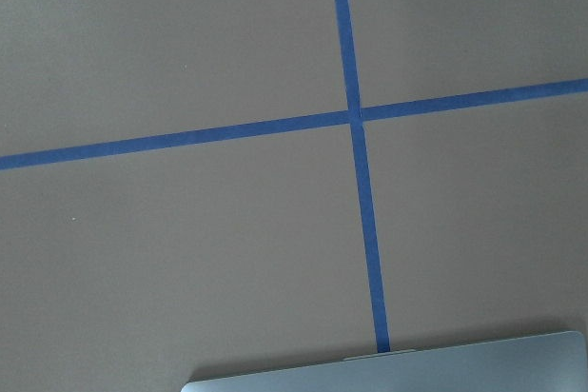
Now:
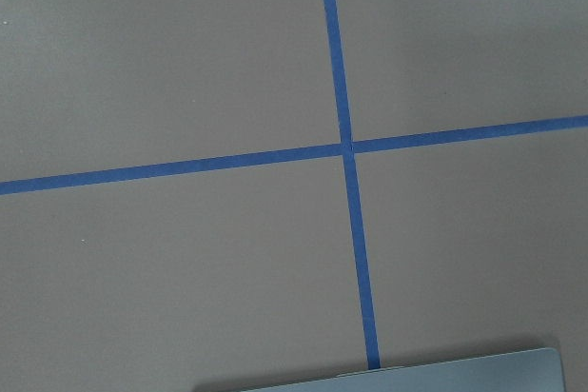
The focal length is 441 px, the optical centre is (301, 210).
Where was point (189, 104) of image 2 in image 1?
[182, 69]
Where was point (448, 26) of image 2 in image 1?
out of view
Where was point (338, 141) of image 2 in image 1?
[345, 107]
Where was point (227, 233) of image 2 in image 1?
[226, 210]
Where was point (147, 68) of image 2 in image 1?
[135, 30]
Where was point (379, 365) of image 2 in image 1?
[388, 348]
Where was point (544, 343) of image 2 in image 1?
[568, 326]
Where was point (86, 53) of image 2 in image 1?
[68, 15]
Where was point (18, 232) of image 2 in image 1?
[7, 210]
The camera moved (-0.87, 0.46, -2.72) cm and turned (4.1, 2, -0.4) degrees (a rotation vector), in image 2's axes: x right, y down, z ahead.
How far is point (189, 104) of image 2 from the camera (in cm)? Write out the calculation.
In image 1: (182, 69)
Lens distortion: small
Corrected for the turn = (182, 69) rotated by (-4.1, -2, 0.4) degrees = (169, 101)
Parallax in x = 169 - 189 = -20 px
Pixels from centre = 169 - 301 = -132 px
Depth = (focal length × move right - pixels from centre × move ahead) / parallax = (441 × (-0.87) - (-132) × (-2.72)) / (-20) = (-383.67 - 359.04) / (-20) = -742.71 / (-20) = 37.1 cm
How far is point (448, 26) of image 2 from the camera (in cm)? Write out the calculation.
In image 1: out of view, so can't triangulate
Depth ≈ 36.6 cm
